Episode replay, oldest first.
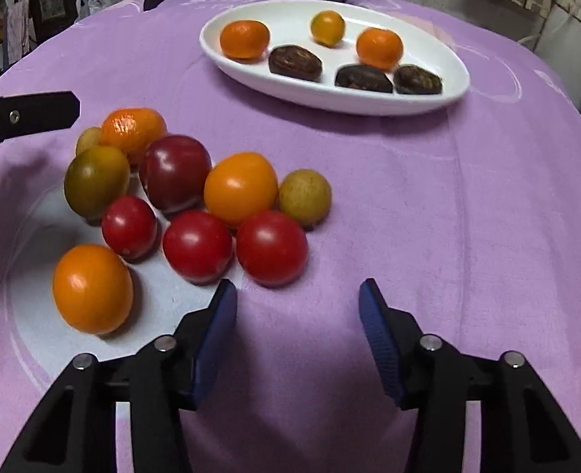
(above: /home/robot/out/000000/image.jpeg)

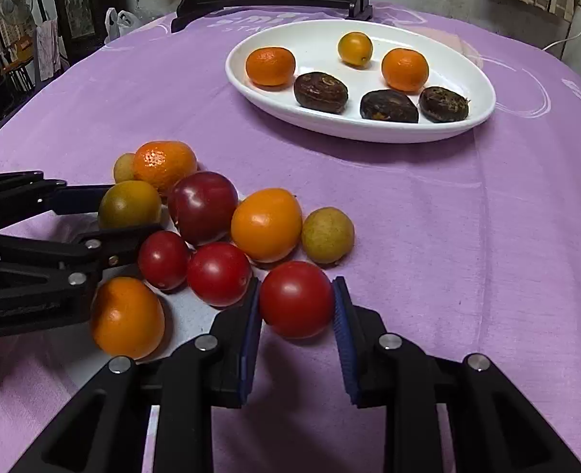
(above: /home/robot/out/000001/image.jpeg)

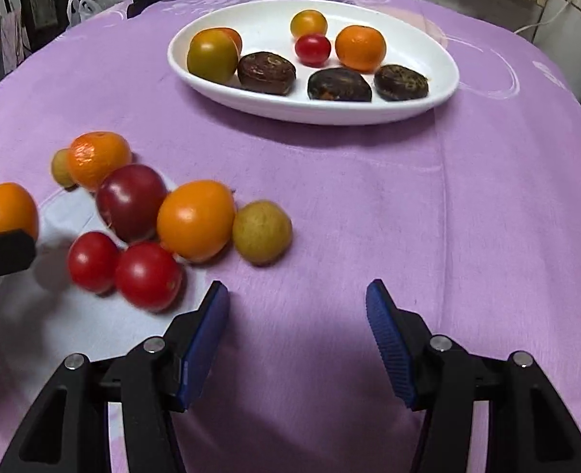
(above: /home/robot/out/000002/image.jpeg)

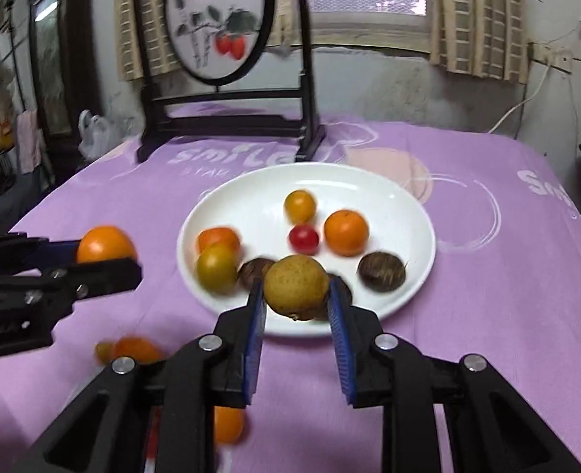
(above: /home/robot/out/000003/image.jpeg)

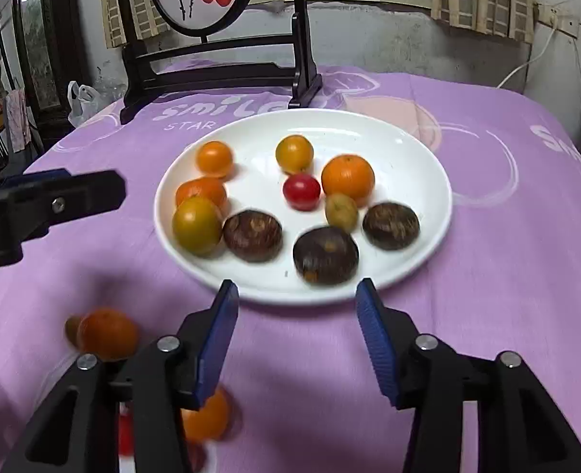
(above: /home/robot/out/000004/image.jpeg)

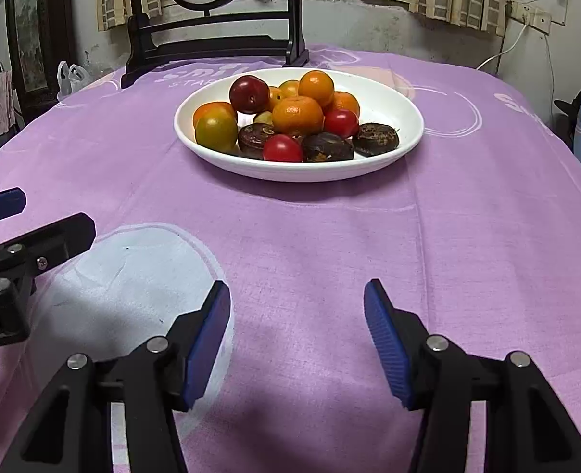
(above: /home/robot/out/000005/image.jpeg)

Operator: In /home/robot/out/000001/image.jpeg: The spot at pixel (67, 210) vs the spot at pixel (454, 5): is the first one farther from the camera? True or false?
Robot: false
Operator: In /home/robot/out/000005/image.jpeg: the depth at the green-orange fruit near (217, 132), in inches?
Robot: roughly 8.8 inches
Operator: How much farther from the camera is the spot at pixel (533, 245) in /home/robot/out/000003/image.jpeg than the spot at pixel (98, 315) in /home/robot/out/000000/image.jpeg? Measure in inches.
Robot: 6.3 inches
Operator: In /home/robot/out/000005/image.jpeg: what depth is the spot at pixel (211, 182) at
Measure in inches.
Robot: roughly 9.4 inches
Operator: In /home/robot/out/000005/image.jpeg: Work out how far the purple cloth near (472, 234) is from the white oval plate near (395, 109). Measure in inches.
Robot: roughly 7.1 inches
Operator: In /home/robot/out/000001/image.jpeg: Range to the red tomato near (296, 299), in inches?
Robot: roughly 4.0 inches
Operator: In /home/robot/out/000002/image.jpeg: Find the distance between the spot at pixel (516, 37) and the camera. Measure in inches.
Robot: roughly 12.8 inches
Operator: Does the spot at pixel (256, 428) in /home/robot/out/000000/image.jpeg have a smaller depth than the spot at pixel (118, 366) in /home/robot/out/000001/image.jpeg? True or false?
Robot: false
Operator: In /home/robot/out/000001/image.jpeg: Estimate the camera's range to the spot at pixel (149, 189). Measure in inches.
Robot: roughly 6.1 inches
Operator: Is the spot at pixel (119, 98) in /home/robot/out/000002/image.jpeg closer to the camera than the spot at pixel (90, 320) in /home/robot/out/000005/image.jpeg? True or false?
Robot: false
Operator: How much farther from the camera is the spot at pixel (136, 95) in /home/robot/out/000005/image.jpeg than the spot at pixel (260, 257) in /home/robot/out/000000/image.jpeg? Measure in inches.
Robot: 11.2 inches
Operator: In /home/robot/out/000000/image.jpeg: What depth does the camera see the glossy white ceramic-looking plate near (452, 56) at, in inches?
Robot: roughly 8.9 inches
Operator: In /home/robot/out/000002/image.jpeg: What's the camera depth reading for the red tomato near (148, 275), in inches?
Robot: roughly 4.2 inches
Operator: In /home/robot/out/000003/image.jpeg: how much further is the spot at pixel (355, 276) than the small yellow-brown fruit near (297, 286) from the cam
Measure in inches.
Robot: roughly 6.1 inches
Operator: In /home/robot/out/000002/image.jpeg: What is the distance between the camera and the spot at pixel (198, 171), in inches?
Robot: roughly 6.5 inches
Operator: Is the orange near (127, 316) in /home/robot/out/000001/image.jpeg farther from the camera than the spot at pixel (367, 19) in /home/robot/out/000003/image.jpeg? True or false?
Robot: false
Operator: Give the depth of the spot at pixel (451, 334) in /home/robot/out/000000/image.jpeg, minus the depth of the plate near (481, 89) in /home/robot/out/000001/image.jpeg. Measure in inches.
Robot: -3.6 inches
